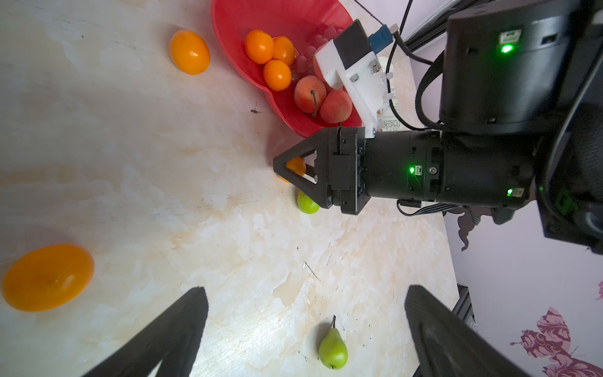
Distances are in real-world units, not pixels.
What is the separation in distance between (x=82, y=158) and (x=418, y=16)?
2.654ft

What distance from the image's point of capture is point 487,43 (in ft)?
0.360

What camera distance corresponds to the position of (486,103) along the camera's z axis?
0.122 m

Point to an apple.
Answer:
[306, 203]

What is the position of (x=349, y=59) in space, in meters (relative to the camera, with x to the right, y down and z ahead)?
(0.038, -0.096, 0.181)

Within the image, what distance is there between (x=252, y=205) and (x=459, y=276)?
0.723 meters

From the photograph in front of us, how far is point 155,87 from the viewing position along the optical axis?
0.183m

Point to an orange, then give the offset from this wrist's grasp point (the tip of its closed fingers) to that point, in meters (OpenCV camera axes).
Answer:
(297, 165), offset (-0.007, -0.066, 0.148)

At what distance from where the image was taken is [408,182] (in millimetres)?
166

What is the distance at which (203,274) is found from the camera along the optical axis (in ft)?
0.596

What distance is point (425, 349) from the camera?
0.082m

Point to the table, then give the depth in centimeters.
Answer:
[131, 164], 16.3 centimeters

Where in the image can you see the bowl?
[234,19]

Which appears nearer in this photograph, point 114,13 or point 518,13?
point 518,13

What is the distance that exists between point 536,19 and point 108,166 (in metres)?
0.264

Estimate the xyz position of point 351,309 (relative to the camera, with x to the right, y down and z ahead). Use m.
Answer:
(0.065, 0.169, 0.294)

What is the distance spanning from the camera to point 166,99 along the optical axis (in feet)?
0.611

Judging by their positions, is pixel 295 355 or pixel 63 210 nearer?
pixel 63 210

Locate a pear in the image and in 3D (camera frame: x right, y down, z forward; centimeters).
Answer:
[333, 349], at (3.2, 17.5, 23.2)

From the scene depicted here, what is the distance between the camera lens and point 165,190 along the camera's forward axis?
0.572 ft

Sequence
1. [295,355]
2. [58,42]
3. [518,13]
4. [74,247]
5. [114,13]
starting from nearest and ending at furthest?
1. [518,13]
2. [74,247]
3. [58,42]
4. [114,13]
5. [295,355]

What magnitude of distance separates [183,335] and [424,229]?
54.1 centimetres
